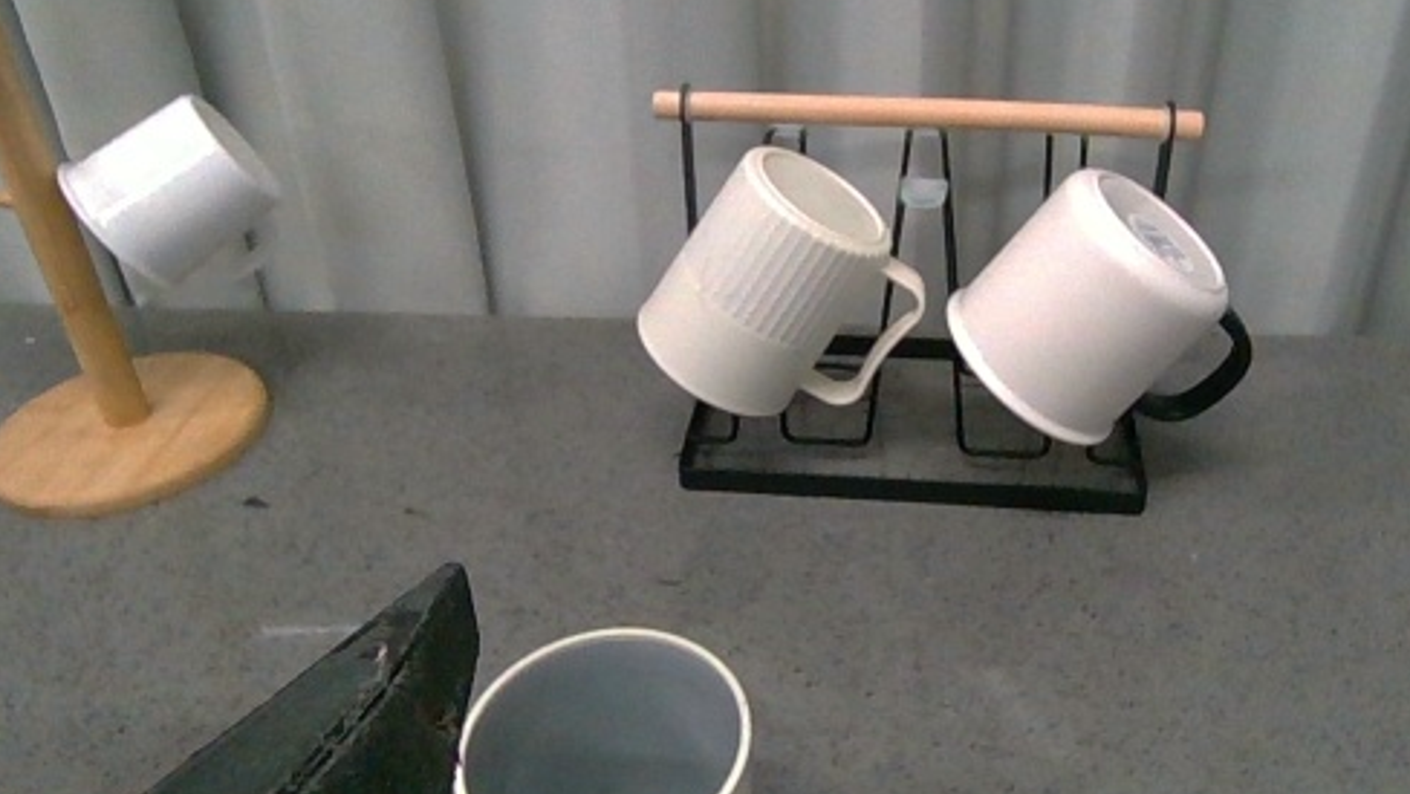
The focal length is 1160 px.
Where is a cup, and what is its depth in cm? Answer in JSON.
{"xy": [781, 258], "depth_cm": 48.0}
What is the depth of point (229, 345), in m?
0.678
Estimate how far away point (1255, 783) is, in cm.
41.5
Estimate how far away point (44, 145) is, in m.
0.514
